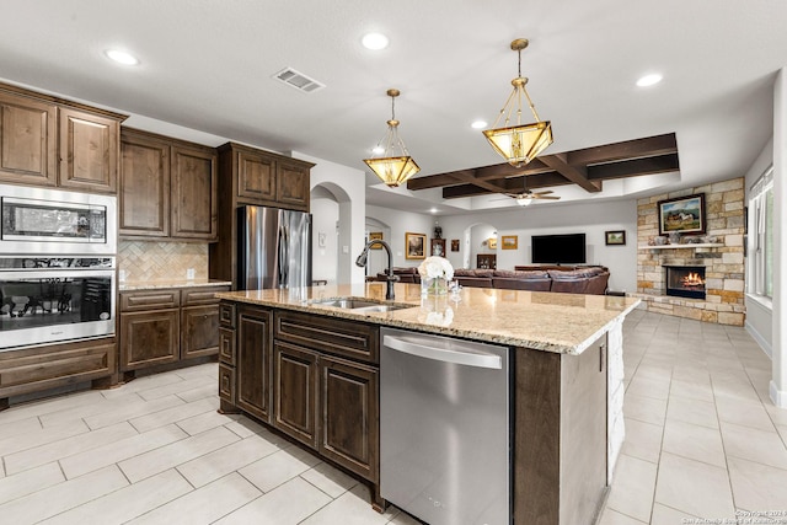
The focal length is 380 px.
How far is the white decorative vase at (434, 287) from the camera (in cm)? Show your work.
Edges: (421, 286), (448, 285)
True span ≈ 18.4 cm
Apparent span = √((448 − 421)² + (286 − 285)²) = 27 px
Depth = focal length × true span ÷ apparent span = 380 × 18.4 ÷ 27 = 259.0 cm
